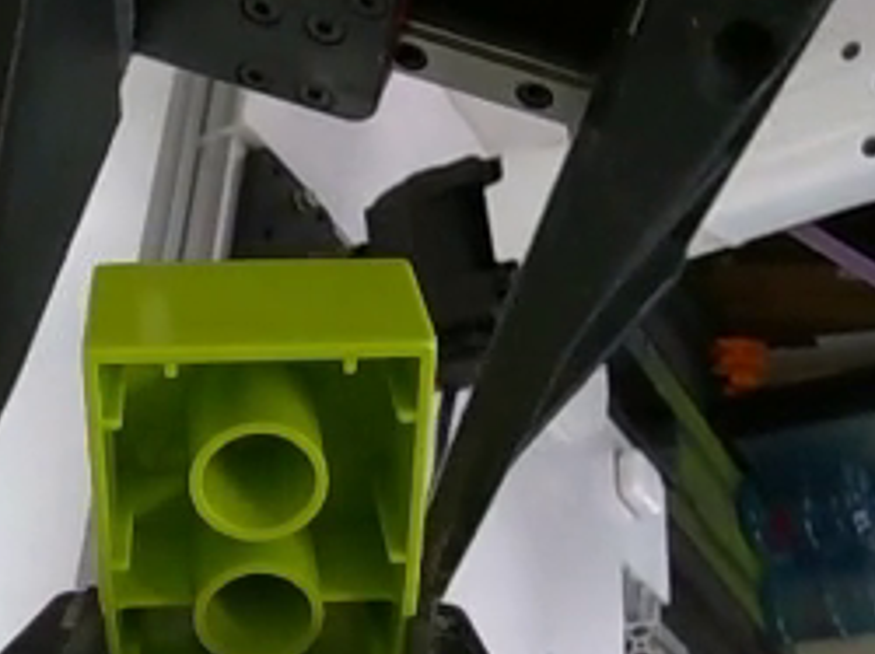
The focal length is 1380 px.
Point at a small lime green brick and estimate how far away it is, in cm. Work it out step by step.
Location: (260, 389)
Endpoints: (100, 557), (418, 549)
Span in pixels = √((418 − 100)² + (557 − 549)²) = 318 px
True span ≈ 3.1 cm
Distance from the camera = focal length × true span ÷ span in pixels = 1380 × 3.1 ÷ 318 = 13.5 cm
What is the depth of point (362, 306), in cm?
13.1
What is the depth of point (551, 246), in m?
0.161
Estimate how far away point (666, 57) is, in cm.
15.1
